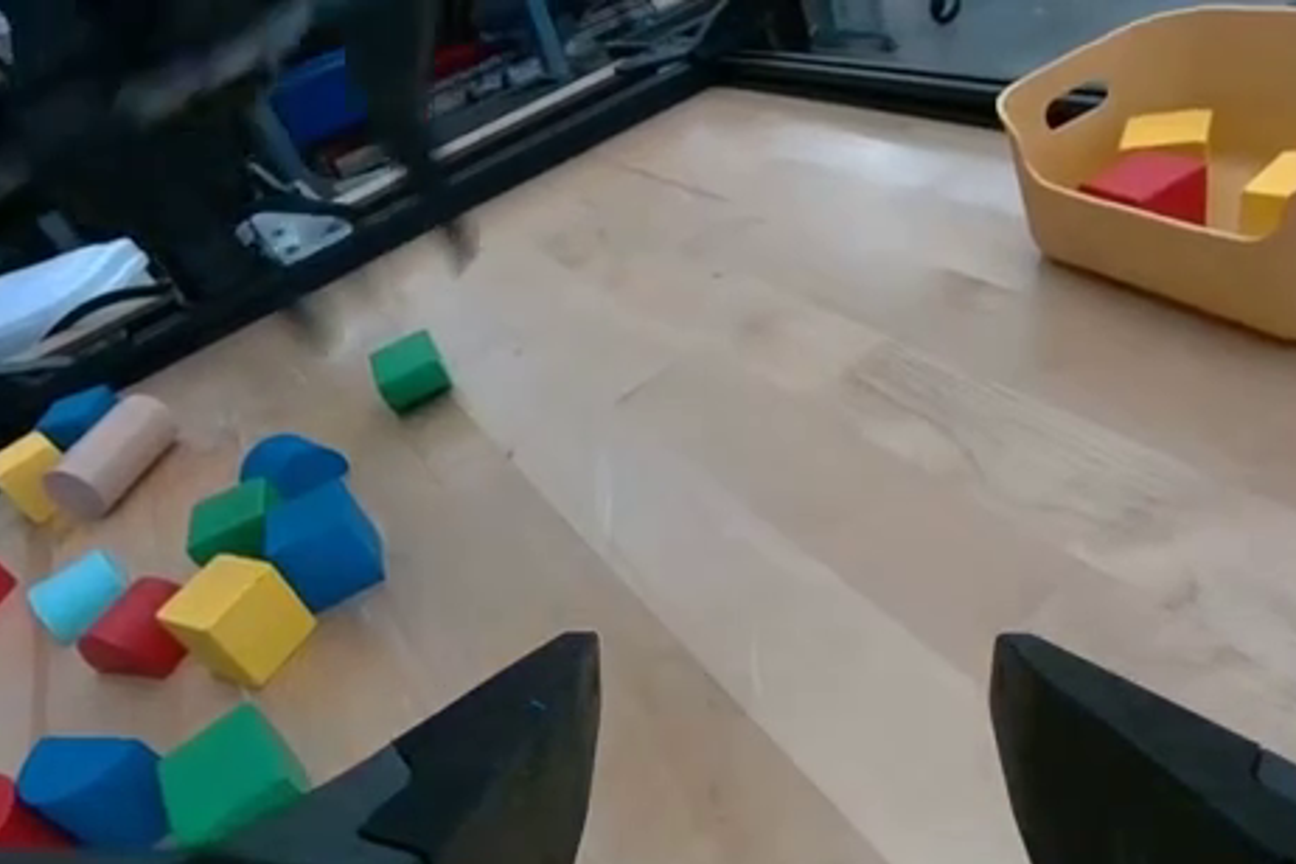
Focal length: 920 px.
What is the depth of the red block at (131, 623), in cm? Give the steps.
Actual size ≈ 3.3 cm
Opposite edges: (131, 584), (131, 674)
Size in pixels = 674 - 584 = 90 px
Distance from the camera = focal length * actual size / size in pixels = 920 * 3.3 / 90 = 33.7 cm
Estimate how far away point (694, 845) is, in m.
0.212
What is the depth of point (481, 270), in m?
0.527
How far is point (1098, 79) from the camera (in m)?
0.356
